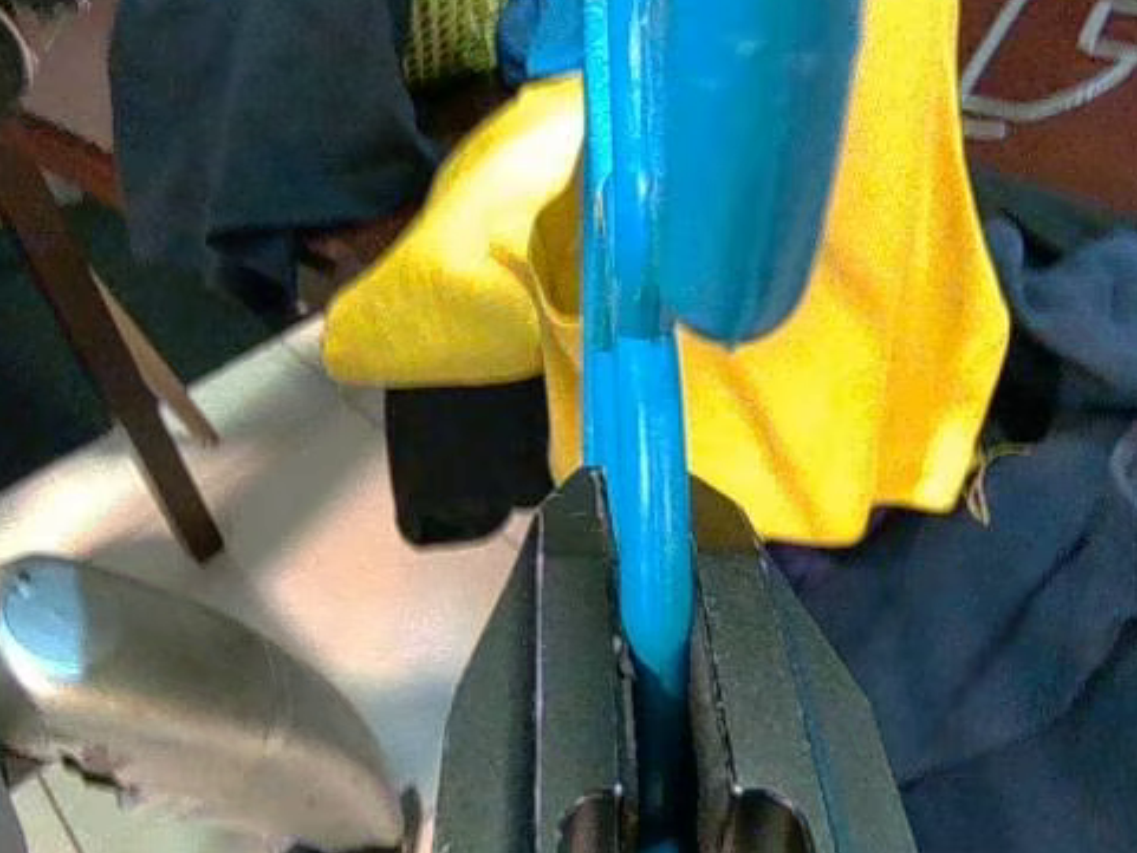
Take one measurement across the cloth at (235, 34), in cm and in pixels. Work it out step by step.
Actual size ~ 14.4 cm
Edge pixels: (120, 10), (400, 69)
Size in the image = sqrt((400 - 120)**2 + (69 - 10)**2) = 286 px
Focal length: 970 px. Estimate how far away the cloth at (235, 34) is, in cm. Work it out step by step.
Distance from the camera = focal length * actual size / size in the image = 970 * 14.4 / 286 = 48.8 cm
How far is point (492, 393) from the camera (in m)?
0.410
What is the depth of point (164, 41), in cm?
49.4
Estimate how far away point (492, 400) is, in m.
0.411
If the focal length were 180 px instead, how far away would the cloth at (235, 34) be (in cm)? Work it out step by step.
Distance from the camera = focal length * actual size / size in the image = 180 * 14.4 / 286 = 9.1 cm
